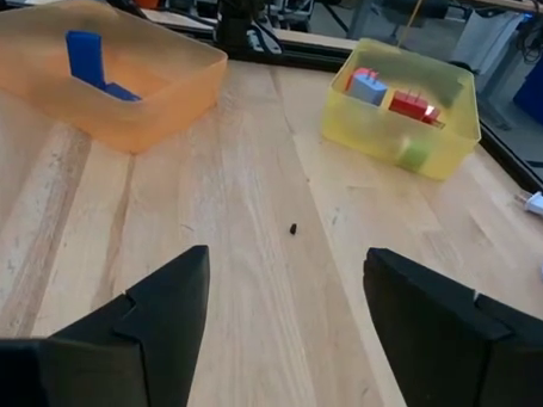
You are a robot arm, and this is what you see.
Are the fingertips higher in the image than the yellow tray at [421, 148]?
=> no
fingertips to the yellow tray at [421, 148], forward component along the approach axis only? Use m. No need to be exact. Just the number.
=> 0.36
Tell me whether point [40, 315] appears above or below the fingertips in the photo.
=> below
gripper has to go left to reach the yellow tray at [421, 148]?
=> no
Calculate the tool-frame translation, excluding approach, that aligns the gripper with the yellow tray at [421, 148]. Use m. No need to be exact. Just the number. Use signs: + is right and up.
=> 0.20, -0.06
